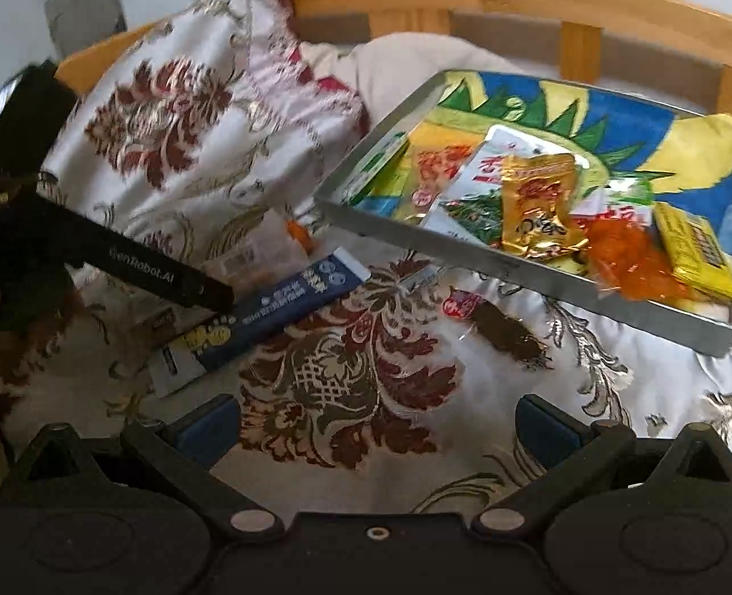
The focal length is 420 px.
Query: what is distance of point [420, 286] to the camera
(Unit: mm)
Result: 297 mm from the camera.
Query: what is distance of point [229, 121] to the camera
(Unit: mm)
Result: I'd say 447 mm.
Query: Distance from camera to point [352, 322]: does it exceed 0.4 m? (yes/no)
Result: No.
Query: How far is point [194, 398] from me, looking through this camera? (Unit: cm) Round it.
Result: It's roughly 26 cm from the lens.
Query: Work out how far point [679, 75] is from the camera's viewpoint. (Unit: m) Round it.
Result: Somewhere near 0.31 m.
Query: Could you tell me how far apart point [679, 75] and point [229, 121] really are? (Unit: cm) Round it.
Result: Roughly 51 cm in a straight line.
